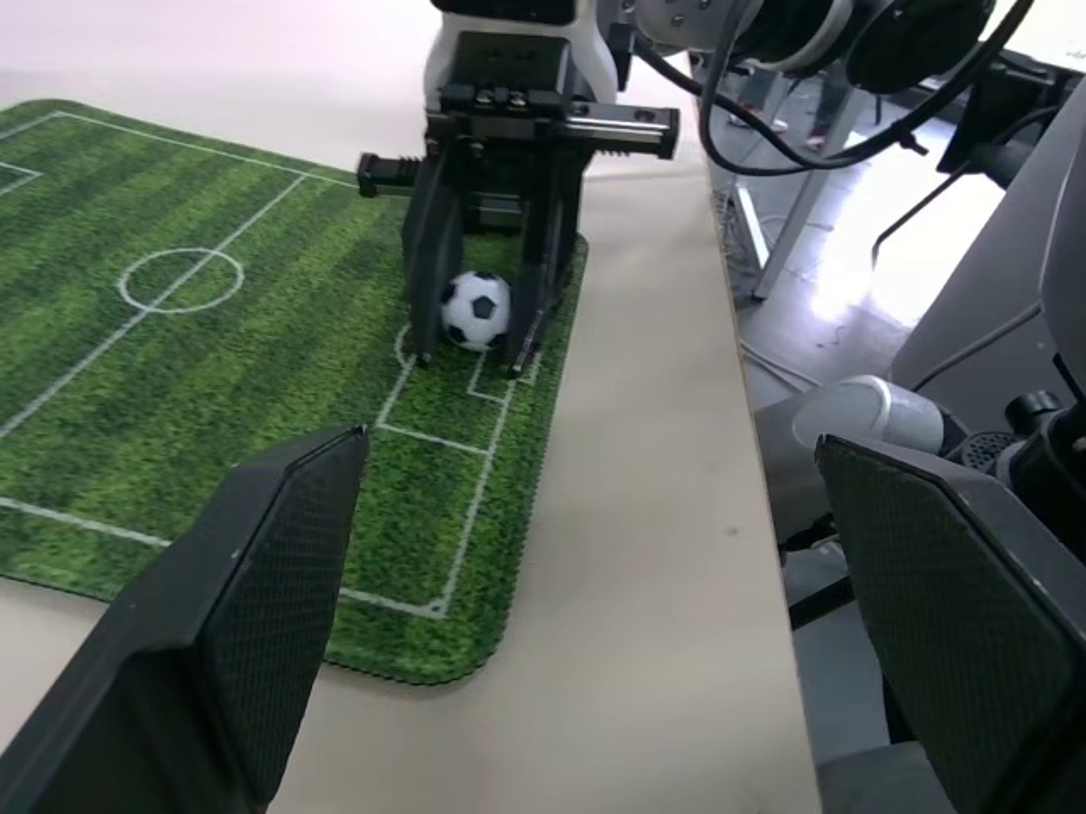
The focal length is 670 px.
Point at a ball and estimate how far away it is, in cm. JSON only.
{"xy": [477, 297], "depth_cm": 18.8}
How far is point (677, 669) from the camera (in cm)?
14.1
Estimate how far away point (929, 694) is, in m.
0.074
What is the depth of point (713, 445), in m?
0.198
